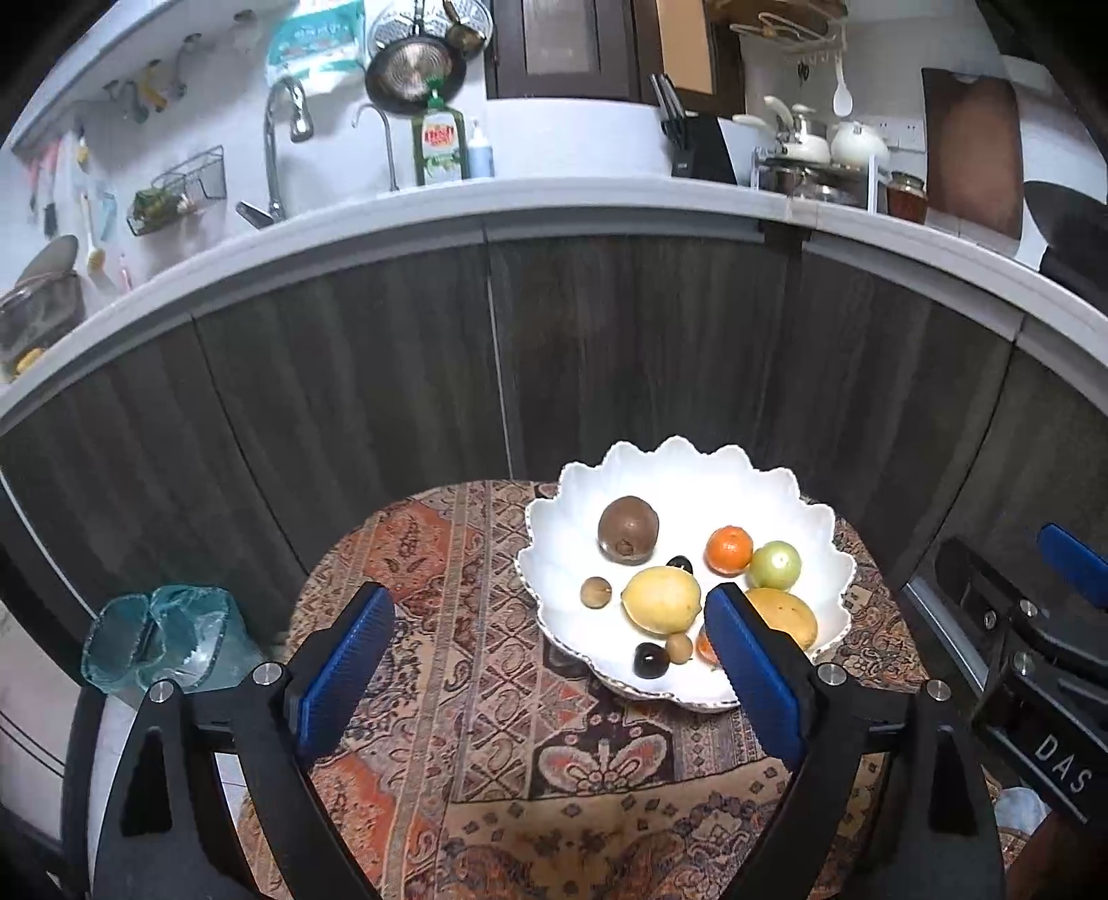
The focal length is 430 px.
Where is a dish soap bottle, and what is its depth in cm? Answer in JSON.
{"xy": [435, 149], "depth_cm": 67.0}
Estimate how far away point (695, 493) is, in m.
0.42
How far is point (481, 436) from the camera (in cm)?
59.0
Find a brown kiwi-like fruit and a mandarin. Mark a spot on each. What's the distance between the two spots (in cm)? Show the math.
Brown kiwi-like fruit: at (627, 527), depth ≈ 36.3 cm
Mandarin: at (728, 550), depth ≈ 34.9 cm
Offset in the image plane ≈ 9.3 cm
Depth offset = 36.3 − 34.9 = 1.4 cm
Distance = √(offset in the image plane² + depth offset²) = √(9.3² + 1.4²) = 9.4 cm
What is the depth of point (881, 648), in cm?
27.1
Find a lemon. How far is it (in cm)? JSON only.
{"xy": [660, 599], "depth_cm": 29.7}
